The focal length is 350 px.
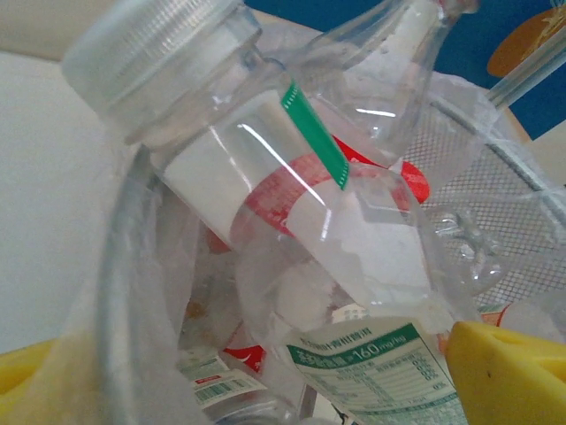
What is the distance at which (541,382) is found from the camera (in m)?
0.062

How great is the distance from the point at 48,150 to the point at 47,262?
13.0 centimetres

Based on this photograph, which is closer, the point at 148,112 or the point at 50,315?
the point at 148,112

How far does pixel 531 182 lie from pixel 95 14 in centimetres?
49.2

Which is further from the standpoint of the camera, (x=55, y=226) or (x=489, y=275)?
(x=55, y=226)

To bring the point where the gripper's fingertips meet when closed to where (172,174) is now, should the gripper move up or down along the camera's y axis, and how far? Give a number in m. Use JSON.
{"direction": "up", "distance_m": 0.046}

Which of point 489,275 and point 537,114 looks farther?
point 537,114

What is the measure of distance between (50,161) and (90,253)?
0.116m

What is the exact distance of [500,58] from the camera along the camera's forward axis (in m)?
0.682

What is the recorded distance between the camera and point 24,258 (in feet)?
1.024

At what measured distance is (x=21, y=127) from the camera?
0.373 metres

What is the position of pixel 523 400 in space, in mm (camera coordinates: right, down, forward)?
(46, 36, 66)

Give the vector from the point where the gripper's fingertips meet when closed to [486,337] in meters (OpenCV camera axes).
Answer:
(0.045, -0.006, -0.015)

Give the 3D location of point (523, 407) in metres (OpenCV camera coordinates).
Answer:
(0.046, 0.037, 0.066)

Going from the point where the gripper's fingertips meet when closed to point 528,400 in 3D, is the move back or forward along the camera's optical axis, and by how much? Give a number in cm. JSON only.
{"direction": "back", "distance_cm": 2.9}

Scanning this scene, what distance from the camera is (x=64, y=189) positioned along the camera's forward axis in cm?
36.0

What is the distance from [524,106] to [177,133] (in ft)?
2.830

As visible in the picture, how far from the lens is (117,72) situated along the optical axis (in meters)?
0.093

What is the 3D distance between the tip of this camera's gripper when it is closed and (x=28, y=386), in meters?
0.057

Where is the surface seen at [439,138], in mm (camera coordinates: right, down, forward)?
(93, -44, 206)

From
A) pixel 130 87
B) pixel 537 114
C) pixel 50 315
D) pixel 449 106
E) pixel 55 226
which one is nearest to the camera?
pixel 130 87

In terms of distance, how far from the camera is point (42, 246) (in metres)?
0.324

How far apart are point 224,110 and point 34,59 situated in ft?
1.510

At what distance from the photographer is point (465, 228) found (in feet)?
0.717

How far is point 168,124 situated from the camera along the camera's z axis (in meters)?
0.102

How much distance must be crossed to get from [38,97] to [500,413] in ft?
1.628

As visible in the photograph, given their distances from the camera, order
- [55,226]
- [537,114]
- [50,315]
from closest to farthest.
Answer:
1. [50,315]
2. [55,226]
3. [537,114]
